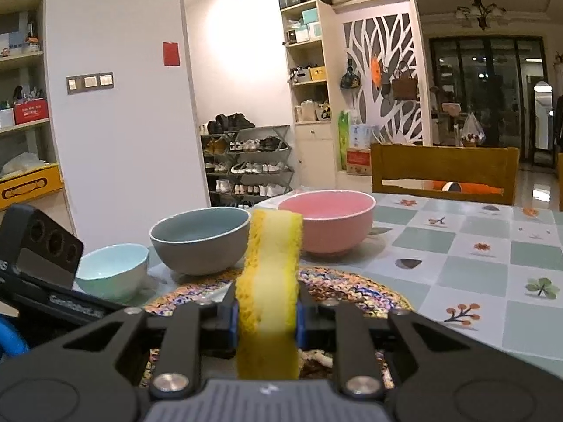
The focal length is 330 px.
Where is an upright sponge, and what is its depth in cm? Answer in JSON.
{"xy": [272, 273], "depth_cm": 12.1}
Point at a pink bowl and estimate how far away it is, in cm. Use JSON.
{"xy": [325, 225], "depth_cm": 45.0}
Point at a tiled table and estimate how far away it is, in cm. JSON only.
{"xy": [534, 268], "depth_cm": 35.1}
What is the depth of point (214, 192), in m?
3.460
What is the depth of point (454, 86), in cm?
434.7
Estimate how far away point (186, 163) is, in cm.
186.2
